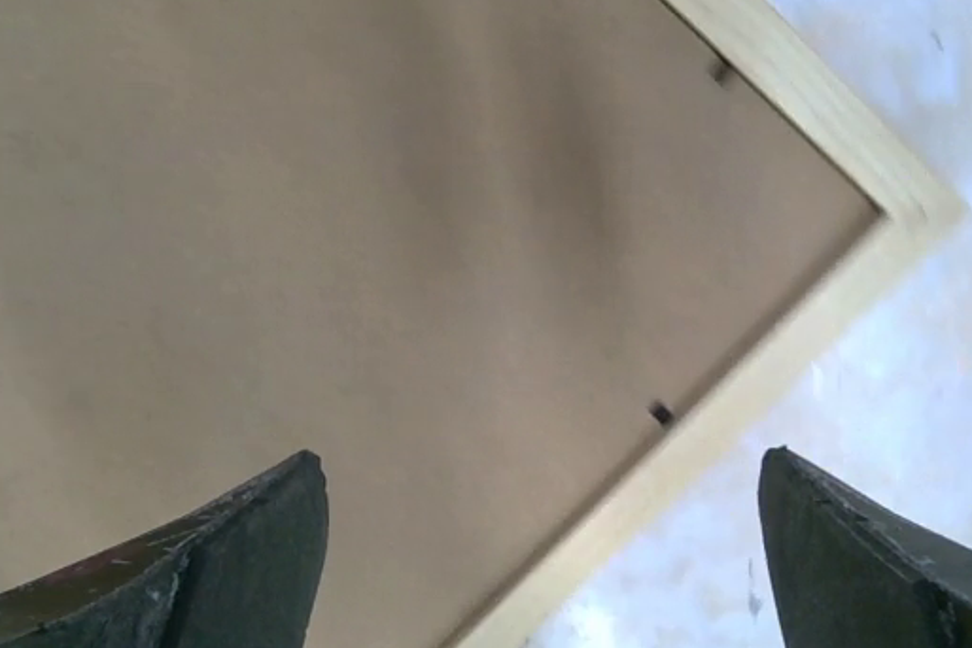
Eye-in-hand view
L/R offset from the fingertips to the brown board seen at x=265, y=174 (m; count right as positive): -0.077
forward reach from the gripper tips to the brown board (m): 0.100
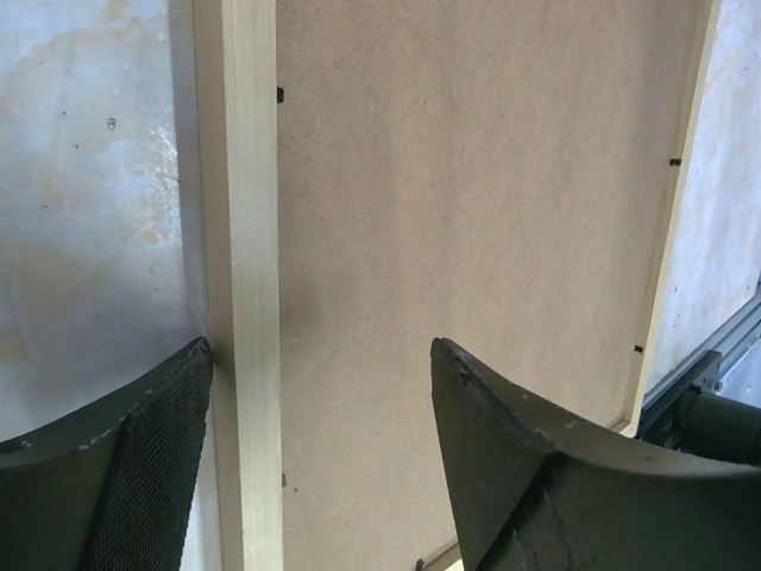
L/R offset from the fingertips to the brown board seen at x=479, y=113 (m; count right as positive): 0.061
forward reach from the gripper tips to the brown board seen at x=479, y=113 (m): 0.097
